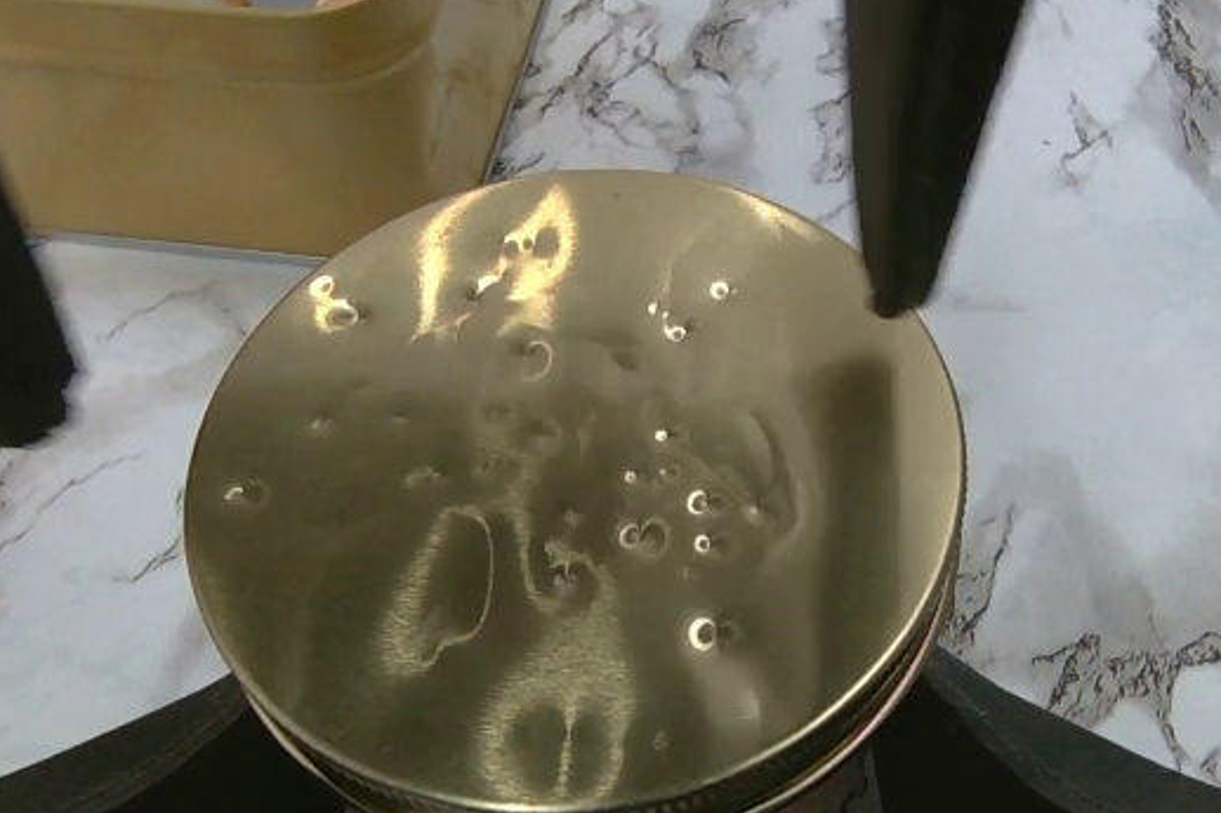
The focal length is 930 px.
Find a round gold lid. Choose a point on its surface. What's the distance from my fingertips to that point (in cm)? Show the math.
Where the fingertips would meet: at (621, 641), depth ≈ 14.9 cm
Round gold lid: at (573, 500), depth ≈ 9.2 cm
Forward = object depth - fingertip depth = 9.2 - 14.9 = -5.7 cm
Right of the fingertips ≈ -0.2 cm
Down from the fingertips ≈ -2.1 cm
Total distance = sqrt(forward^2 + right^2 + down^2) = sqrt((-5.7)^2 + (-0.2)^2 + (-2.1)^2) = 6.1 cm
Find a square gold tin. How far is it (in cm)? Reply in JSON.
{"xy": [218, 126], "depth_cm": 17.2}
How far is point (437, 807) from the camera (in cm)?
8.0
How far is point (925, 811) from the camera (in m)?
0.115
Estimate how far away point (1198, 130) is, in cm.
22.5
